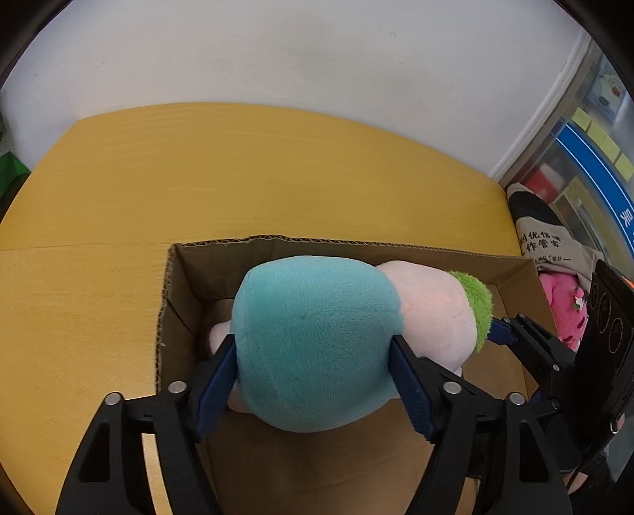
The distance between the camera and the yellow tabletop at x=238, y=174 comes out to 292 mm.
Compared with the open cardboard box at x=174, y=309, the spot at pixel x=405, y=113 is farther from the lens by 370 mm.
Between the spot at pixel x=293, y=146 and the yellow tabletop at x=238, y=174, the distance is 126 mm.
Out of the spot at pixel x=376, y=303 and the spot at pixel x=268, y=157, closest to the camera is the spot at pixel x=376, y=303.
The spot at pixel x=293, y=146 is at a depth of 363 mm.
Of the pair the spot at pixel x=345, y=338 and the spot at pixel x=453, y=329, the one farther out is the spot at pixel x=453, y=329.
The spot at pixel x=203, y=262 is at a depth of 142 mm.
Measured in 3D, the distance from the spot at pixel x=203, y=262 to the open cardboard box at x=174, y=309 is 35 mm.
